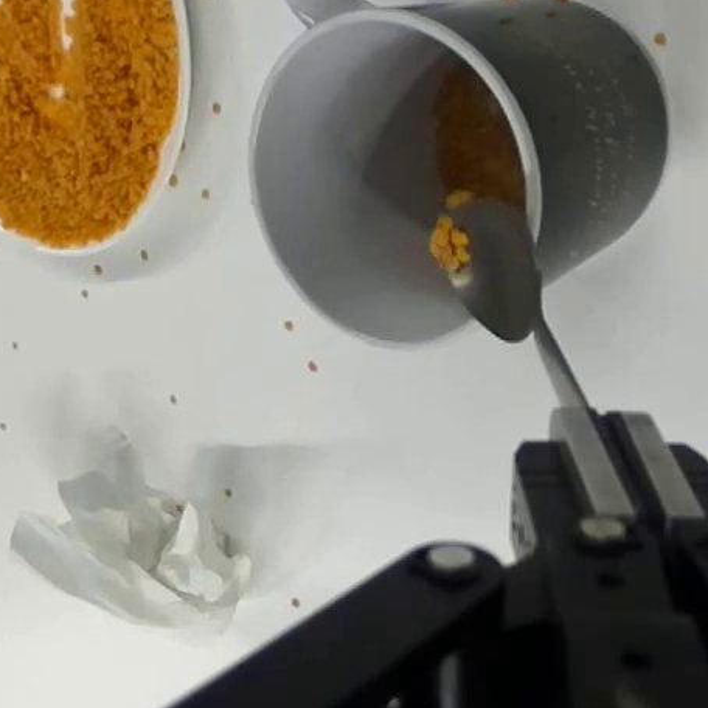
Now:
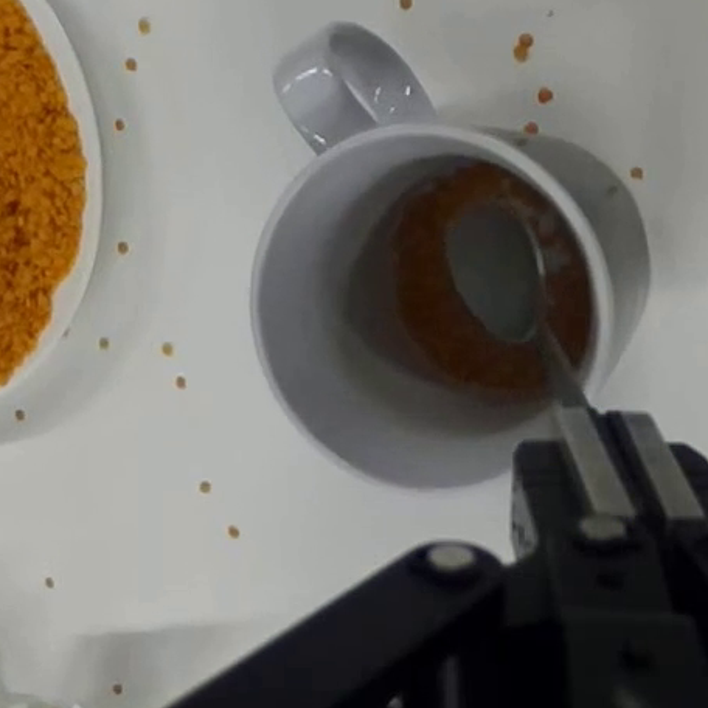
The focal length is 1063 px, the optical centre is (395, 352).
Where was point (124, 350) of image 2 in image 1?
[222, 200]
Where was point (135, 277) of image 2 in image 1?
[228, 135]
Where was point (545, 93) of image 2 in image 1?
out of view
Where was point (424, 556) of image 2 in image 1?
on the gripper
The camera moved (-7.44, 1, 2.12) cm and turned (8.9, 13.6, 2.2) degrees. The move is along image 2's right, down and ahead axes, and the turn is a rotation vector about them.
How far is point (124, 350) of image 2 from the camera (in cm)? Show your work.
Match in image 1: (222, 200)
Lens distortion: small
Corrected for the turn = (222, 200) rotated by (-8.9, -13.6, -2.2) degrees = (-53, 374)
Shift in x = -53 − 124 = -177 px
Pixels from centre = -53 − 395 = -448 px
Depth = (focal length × move right − pixels from centre × move ahead) / shift = (1063 × (-7.44) − (-448) × 2.12) / (-177) = (-7908.72 − (-949.76)) / (-177) = -6958.96 / (-177) = 39.3 cm
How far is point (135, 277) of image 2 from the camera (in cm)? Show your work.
Match in image 1: (228, 135)
Lens distortion: small
Corrected for the turn = (228, 135) rotated by (-8.9, -13.6, -2.2) degrees = (-46, 307)
Shift in x = -46 − 135 = -181 px
Pixels from centre = -46 − 395 = -441 px
Depth = (focal length × move right − pixels from centre × move ahead) / shift = (1063 × (-7.44) − (-441) × 2.12) / (-181) = (-7908.72 − (-934.92)) / (-181) = -6973.8 / (-181) = 38.5 cm
